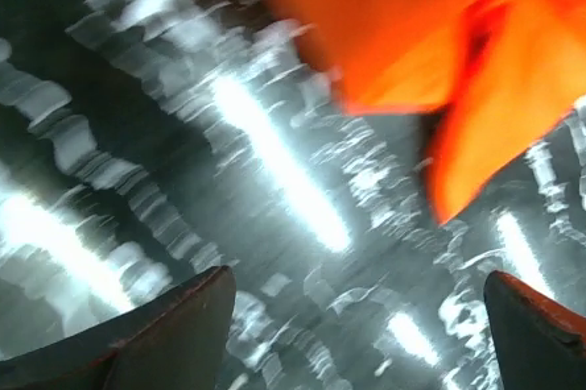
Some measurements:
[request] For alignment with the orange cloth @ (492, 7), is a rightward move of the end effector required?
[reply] yes
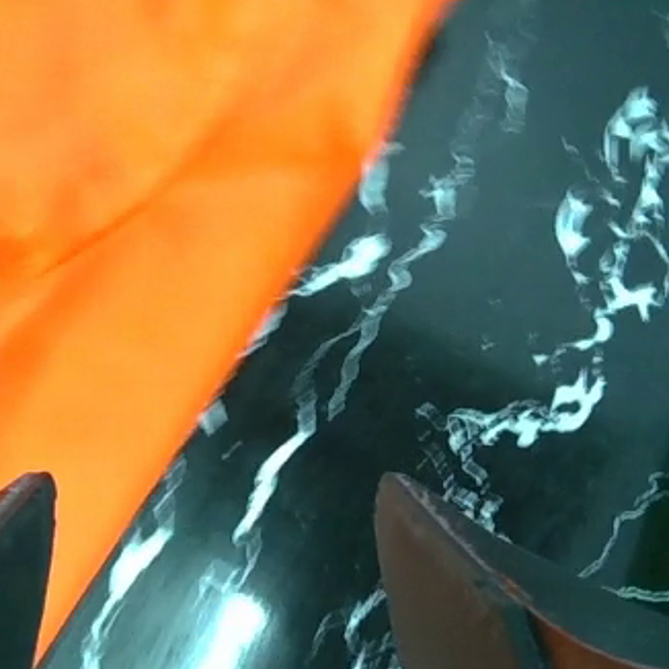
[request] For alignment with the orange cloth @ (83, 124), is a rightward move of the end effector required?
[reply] no
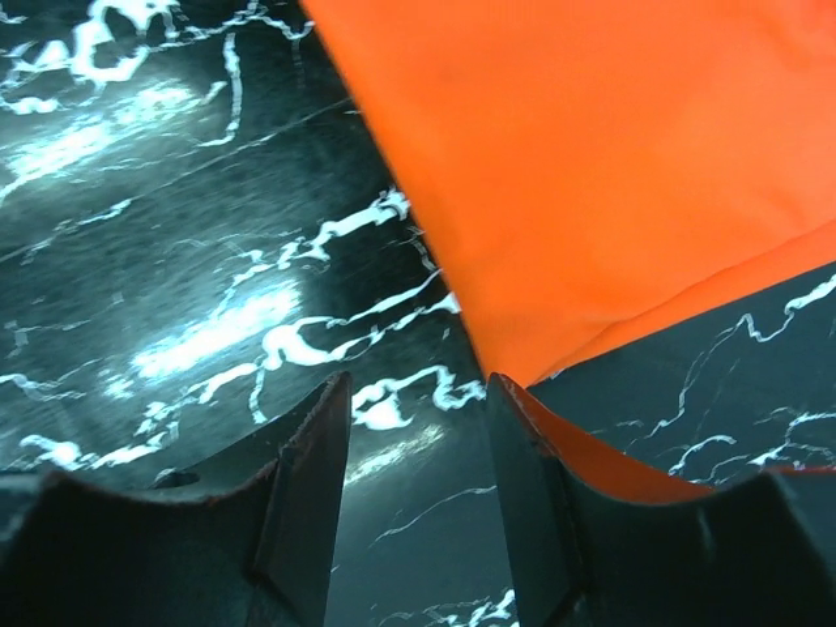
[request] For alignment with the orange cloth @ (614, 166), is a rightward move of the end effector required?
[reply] yes
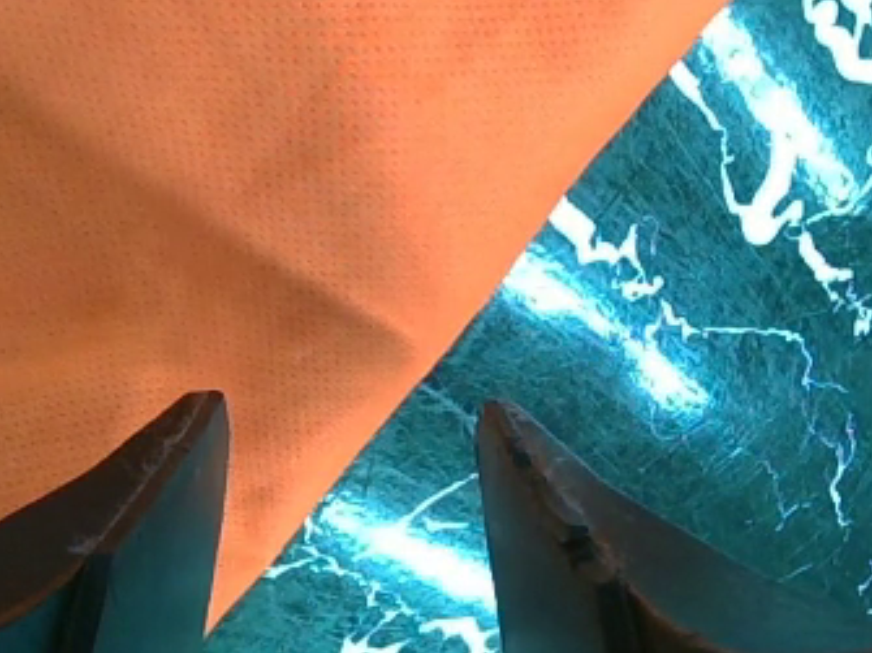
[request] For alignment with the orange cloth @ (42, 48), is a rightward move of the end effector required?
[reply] no
